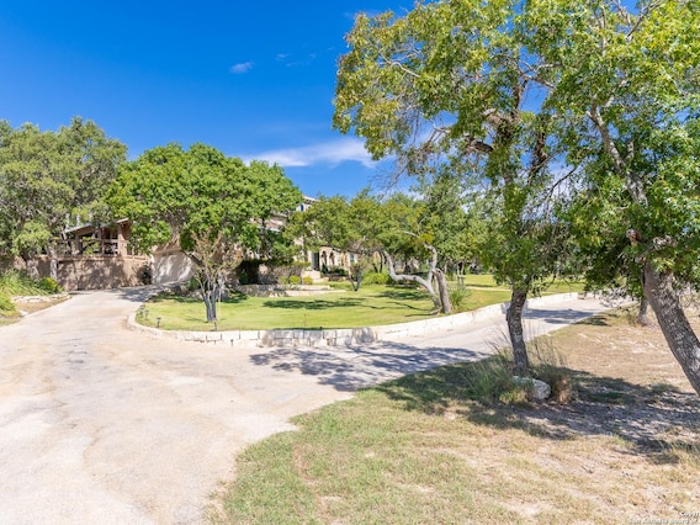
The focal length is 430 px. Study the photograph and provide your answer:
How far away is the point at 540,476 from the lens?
14.2 ft

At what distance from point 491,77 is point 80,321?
16.3 metres

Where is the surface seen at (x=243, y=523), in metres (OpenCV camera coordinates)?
(-0.87, 2.12, 3.45)

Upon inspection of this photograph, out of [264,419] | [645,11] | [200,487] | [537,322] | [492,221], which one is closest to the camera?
[200,487]

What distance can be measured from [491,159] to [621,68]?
6.53ft

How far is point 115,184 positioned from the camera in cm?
2175

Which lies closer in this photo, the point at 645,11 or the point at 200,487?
the point at 200,487

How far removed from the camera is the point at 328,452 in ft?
15.8

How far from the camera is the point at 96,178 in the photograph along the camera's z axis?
27.0m

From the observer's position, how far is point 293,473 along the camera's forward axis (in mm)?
4309

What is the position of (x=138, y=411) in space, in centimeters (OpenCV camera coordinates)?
(-320, 225, 639)

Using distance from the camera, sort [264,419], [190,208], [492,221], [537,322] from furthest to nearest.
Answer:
[190,208] → [537,322] → [492,221] → [264,419]

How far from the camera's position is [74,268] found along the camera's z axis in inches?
1134

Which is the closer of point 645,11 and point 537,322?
point 645,11

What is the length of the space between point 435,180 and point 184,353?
7420mm

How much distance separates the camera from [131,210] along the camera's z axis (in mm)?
19815

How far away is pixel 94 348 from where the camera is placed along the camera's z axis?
439 inches

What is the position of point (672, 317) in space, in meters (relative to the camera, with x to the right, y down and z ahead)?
(3.63, 0.62, 4.94)

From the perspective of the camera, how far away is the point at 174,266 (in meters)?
31.8

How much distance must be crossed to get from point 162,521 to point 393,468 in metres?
2.21

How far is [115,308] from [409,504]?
1887 cm

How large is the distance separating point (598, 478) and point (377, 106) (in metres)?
5.57

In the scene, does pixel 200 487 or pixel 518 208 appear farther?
pixel 518 208
